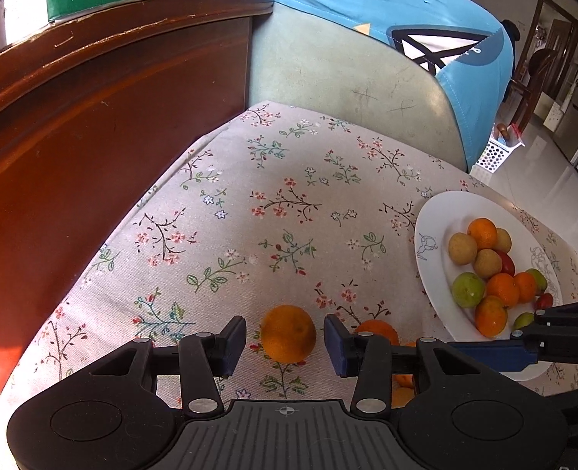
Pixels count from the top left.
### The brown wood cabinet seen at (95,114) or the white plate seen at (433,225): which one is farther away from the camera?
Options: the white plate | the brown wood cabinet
the white plate

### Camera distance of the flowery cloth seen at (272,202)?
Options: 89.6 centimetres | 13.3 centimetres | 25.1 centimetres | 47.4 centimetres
25.1 centimetres

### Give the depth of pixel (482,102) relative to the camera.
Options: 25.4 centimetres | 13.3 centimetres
25.4 centimetres

